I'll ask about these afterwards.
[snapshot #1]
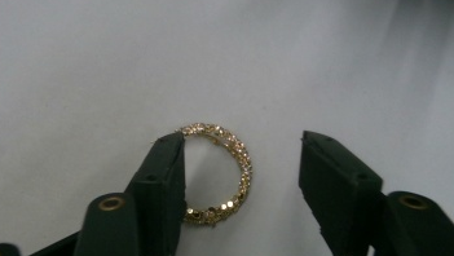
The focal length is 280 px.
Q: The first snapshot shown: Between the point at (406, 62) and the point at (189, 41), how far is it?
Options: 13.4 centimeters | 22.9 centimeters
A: 13.4 centimeters
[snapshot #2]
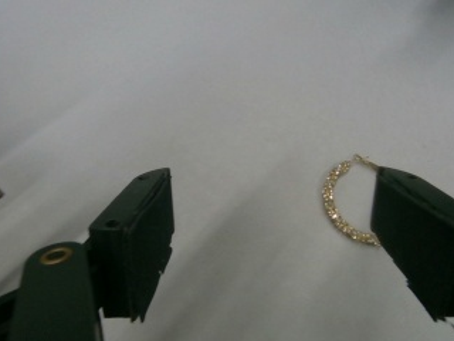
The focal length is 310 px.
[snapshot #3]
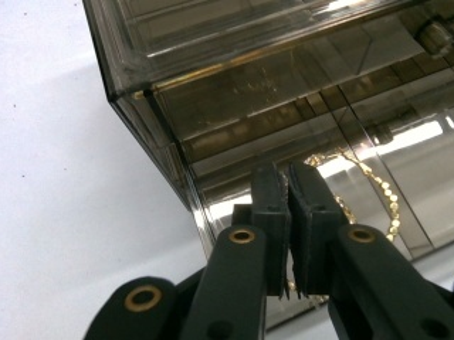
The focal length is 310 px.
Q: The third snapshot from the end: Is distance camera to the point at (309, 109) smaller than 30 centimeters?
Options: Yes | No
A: Yes
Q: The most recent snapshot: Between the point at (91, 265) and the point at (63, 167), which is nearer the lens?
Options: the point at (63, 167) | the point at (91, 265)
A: the point at (91, 265)
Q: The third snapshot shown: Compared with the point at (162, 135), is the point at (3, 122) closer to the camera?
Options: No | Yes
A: No
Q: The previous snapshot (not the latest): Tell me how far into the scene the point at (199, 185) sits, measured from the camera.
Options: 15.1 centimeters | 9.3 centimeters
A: 15.1 centimeters
